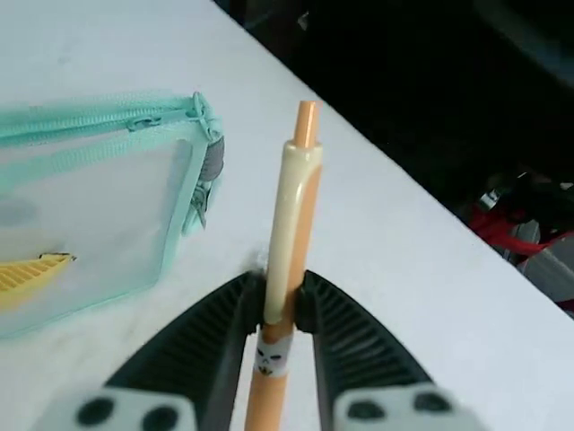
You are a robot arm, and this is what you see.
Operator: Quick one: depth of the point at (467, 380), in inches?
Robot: 16.7 inches
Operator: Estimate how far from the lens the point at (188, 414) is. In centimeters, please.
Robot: 7.4 centimeters
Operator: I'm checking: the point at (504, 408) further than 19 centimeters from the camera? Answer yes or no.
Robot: yes
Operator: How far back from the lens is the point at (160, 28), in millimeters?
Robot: 479 millimeters
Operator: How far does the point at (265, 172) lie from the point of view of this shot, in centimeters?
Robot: 44.4 centimeters
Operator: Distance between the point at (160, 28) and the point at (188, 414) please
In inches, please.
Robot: 19.7 inches
